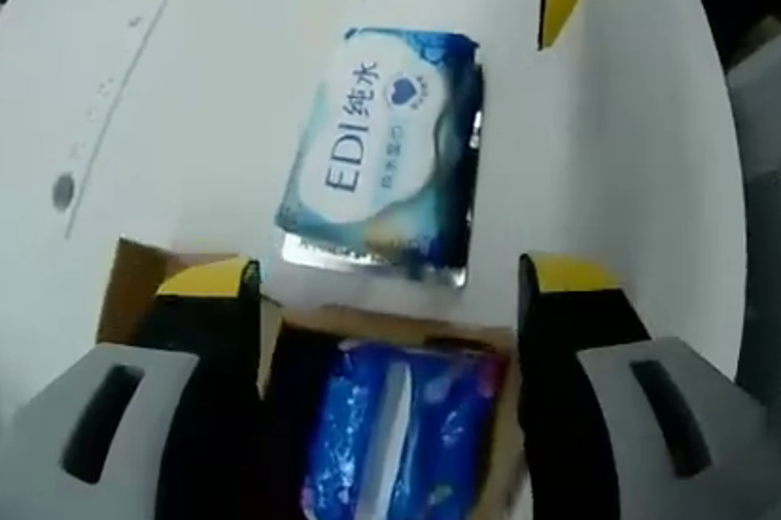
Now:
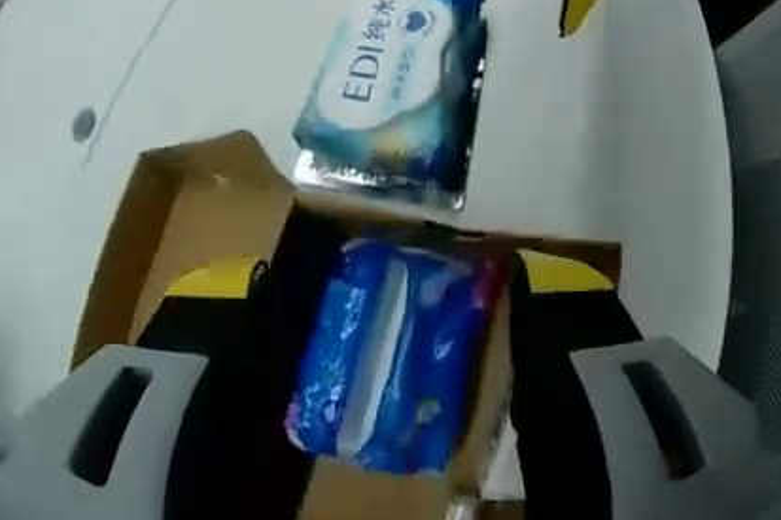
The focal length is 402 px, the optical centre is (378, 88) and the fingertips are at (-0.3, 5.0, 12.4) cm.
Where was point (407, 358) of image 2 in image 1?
[416, 453]
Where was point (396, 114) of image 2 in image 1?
[387, 205]
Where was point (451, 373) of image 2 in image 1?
[460, 459]
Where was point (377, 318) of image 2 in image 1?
[382, 417]
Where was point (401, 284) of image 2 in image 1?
[404, 386]
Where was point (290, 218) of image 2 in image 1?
[279, 337]
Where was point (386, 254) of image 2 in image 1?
[387, 356]
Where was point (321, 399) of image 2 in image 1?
[333, 485]
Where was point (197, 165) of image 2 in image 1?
[177, 261]
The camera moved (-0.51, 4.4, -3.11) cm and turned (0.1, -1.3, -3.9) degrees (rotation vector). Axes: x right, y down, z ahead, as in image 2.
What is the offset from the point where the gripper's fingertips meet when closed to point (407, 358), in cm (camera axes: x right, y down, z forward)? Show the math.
Match in image 1: (416, 453)
Lens distortion: too large to triangulate
Depth by eye ≈ 16.1 cm
Right of the camera ≈ 1.4 cm
Down from the camera ≈ 13.0 cm
From the fingertips = (right, down, depth) - fingertips = (1.4, 13.0, 16.1) - (-0.3, 5.0, 12.4) = (1.7, 8.0, 3.7) cm
Would closing now pinch that exact spot? no
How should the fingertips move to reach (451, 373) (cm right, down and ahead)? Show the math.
Match in image 1: (460, 459)
Lens distortion: too large to triangulate
Depth by eye ≈ 16.1 cm
Right of the camera ≈ 3.6 cm
Down from the camera ≈ 14.2 cm
From the fingertips = (right, down, depth) - fingertips = (3.6, 14.2, 16.1) - (-0.3, 5.0, 12.4) = (3.9, 9.2, 3.7) cm
Would closing now pinch that exact spot? no
